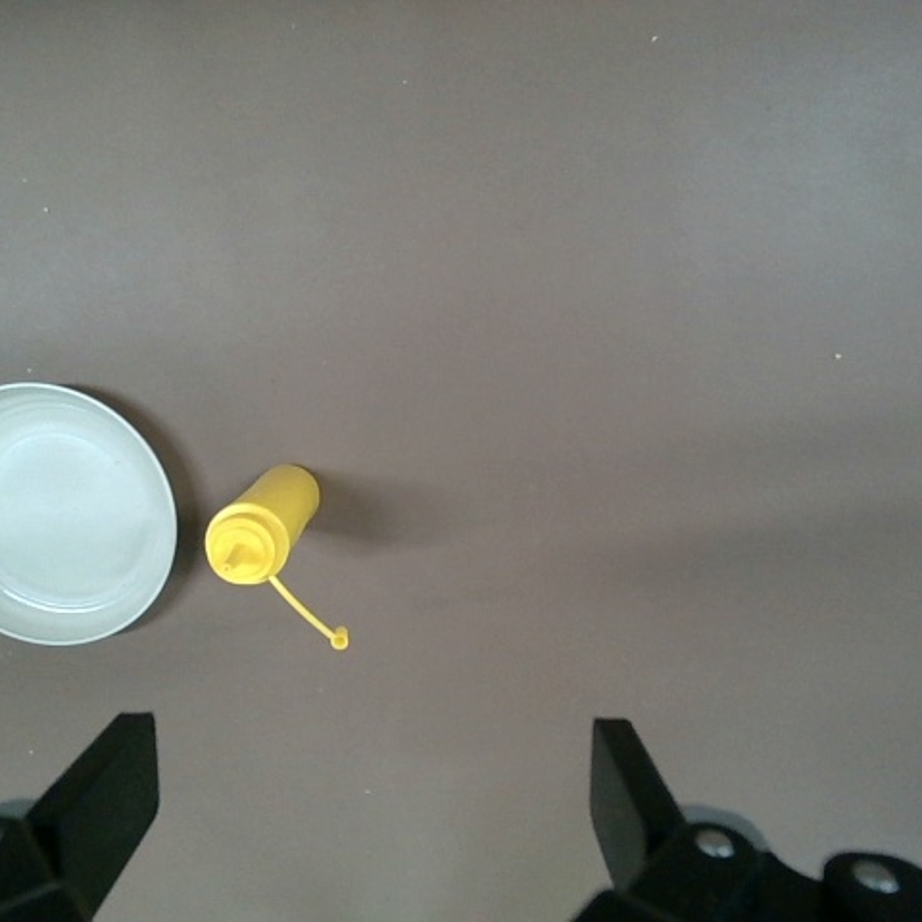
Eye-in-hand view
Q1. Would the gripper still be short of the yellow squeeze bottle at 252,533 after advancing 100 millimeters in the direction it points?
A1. Yes

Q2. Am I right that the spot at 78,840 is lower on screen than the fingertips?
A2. Yes

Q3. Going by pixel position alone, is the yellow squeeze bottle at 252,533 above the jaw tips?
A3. Yes

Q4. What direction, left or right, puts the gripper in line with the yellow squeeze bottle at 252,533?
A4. Left

